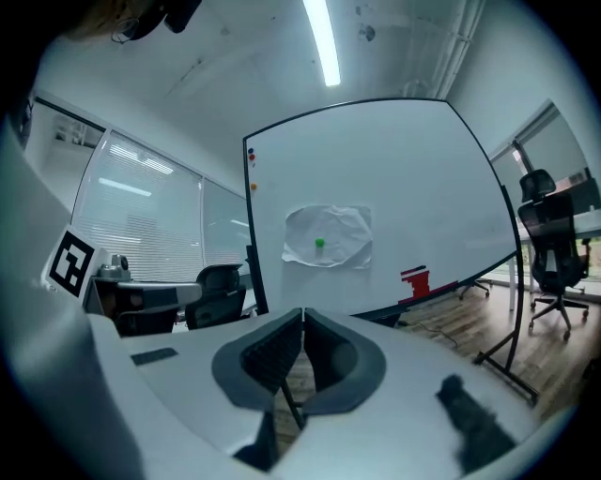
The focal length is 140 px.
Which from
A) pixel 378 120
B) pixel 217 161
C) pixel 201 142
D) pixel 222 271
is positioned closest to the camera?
pixel 378 120

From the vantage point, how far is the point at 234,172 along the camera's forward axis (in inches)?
92.22

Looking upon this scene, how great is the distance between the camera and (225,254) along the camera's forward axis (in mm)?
1830

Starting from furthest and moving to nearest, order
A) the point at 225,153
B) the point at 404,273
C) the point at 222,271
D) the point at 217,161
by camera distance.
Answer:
the point at 225,153, the point at 217,161, the point at 222,271, the point at 404,273

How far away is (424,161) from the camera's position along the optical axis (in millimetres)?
406

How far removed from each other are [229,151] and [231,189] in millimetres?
862

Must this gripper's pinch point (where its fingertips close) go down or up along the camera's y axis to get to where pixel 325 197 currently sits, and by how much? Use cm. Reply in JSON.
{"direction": "up", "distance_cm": 20.2}

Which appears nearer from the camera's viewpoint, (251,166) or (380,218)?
(380,218)

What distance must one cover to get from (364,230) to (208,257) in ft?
5.814

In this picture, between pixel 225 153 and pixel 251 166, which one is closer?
pixel 251 166

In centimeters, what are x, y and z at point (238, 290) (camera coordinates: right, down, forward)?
(-41.4, 32.9, 84.5)

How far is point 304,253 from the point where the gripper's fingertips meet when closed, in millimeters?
373

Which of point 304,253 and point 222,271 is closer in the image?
point 304,253

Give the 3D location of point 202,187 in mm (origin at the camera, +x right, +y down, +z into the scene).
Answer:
(-1364, -713, 1627)

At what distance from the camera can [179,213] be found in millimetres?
1277

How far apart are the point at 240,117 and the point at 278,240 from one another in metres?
2.996

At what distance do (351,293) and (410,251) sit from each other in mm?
239

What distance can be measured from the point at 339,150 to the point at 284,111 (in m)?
2.601

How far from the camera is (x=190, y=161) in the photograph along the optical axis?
4.766 feet

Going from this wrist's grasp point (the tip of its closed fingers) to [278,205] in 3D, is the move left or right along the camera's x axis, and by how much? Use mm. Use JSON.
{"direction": "left", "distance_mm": 86}

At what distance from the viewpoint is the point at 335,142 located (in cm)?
50.0

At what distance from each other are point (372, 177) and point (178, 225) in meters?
1.781

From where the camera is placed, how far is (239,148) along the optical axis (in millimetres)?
2581

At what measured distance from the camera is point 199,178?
5.225 feet

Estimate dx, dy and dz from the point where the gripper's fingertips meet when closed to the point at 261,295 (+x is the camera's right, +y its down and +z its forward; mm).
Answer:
(-148, 158, 391)

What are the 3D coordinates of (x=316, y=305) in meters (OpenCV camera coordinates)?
(0.047, 0.222, 0.450)

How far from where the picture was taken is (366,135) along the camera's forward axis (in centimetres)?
47.3
